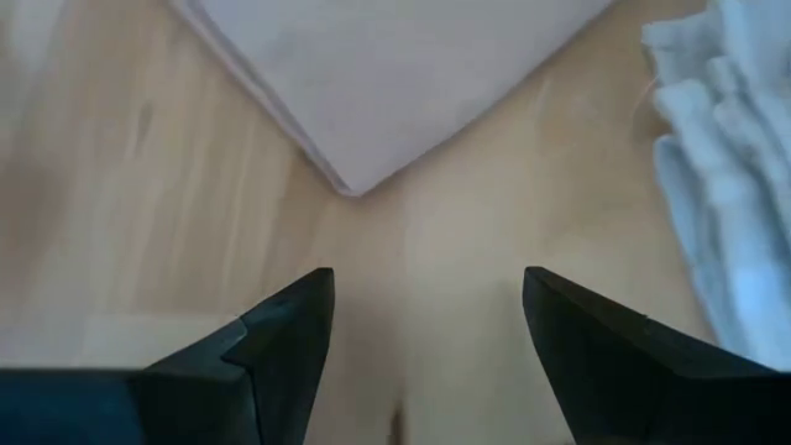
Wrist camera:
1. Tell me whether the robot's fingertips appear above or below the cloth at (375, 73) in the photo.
below
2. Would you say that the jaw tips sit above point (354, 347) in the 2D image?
yes
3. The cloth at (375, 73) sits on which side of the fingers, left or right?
left
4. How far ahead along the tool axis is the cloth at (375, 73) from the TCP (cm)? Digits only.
4.8
